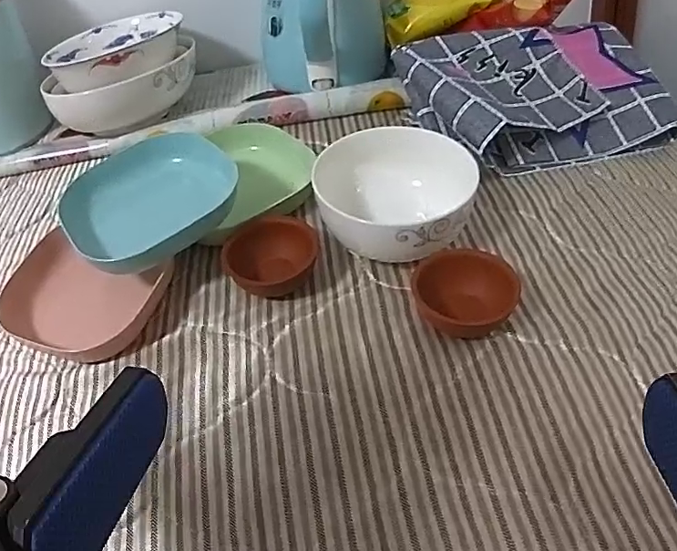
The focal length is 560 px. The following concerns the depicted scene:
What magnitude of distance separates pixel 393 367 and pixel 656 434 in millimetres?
256

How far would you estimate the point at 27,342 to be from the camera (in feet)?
1.245

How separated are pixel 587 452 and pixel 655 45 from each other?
63.1cm

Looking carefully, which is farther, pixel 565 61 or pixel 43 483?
pixel 565 61

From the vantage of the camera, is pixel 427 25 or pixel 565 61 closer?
pixel 565 61

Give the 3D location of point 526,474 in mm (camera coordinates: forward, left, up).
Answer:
(288, -101, -114)

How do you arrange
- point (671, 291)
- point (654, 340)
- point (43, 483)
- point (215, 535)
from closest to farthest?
1. point (43, 483)
2. point (215, 535)
3. point (654, 340)
4. point (671, 291)

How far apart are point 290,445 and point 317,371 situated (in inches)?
2.17

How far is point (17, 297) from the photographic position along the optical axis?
0.407m

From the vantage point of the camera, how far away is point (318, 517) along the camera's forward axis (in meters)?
0.286

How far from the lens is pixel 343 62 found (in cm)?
57.9

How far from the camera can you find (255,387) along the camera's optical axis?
351 millimetres

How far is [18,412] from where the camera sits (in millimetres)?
345

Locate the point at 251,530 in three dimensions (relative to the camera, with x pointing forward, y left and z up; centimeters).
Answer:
(28.3, 5.0, -13.9)

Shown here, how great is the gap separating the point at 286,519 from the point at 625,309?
26.2cm

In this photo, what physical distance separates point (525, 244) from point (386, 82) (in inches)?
10.13

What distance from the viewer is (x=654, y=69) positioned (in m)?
0.664

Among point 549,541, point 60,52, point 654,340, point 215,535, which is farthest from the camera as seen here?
point 60,52

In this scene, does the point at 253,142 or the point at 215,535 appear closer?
the point at 215,535

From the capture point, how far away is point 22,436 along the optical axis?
0.332 meters

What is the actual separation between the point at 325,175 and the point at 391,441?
8.00 inches

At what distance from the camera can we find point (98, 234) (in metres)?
0.424

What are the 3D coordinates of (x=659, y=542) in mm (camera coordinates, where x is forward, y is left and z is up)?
(243, -166, -150)
